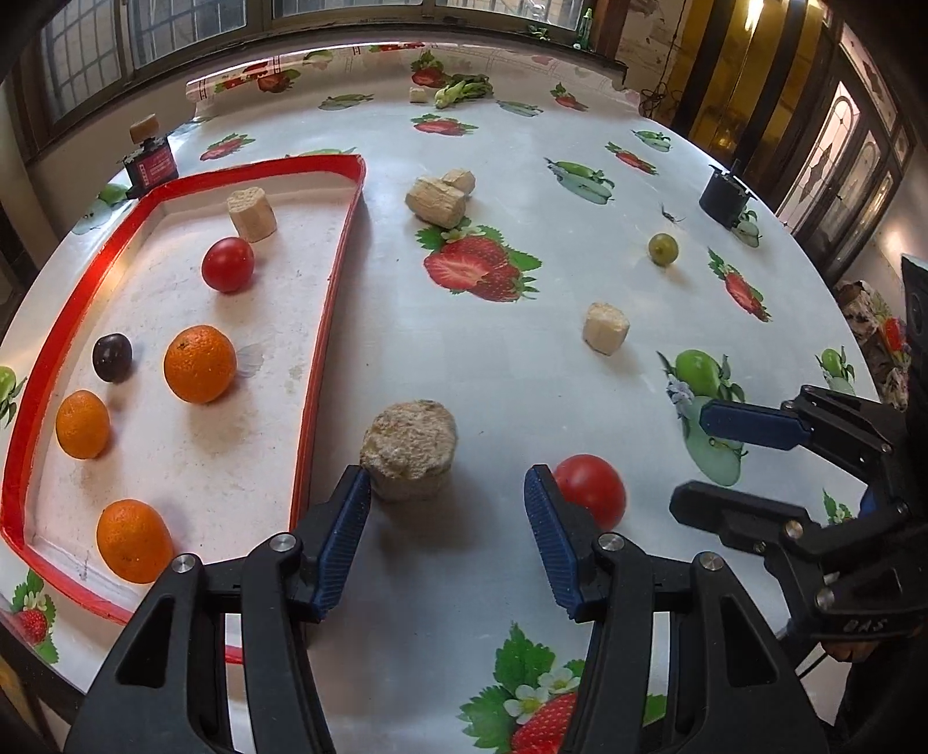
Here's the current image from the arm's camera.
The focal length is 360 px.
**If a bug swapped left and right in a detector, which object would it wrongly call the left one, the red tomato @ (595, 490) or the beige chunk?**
the red tomato

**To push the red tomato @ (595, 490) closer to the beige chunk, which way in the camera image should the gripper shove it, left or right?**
left

